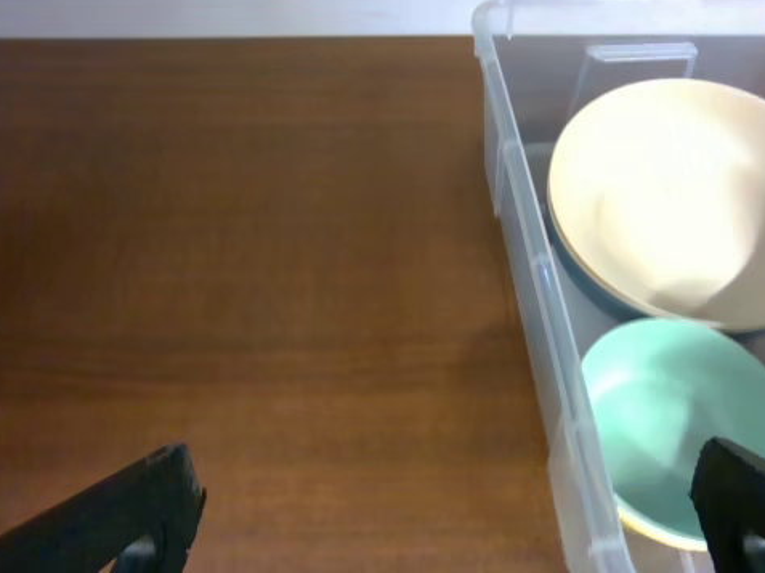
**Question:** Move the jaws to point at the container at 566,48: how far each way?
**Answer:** Right 90 mm / up 60 mm

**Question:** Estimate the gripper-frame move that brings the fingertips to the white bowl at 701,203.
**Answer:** Right 195 mm / down 48 mm / forward 322 mm

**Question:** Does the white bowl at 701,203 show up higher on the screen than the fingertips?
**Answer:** Yes

